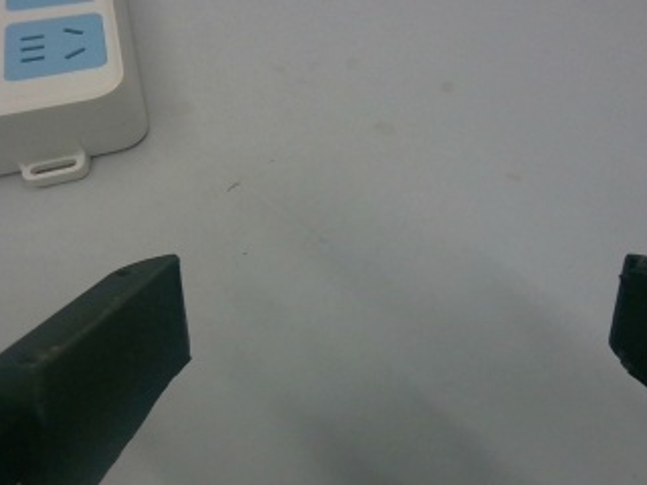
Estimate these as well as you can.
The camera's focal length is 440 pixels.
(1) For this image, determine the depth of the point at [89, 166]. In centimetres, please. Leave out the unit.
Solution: 18.1
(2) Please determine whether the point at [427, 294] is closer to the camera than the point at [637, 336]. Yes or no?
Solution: No
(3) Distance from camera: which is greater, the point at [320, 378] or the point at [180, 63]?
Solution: point at [180, 63]
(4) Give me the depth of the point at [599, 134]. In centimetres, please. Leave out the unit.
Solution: 19.3
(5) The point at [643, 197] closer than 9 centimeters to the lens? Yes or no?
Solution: No
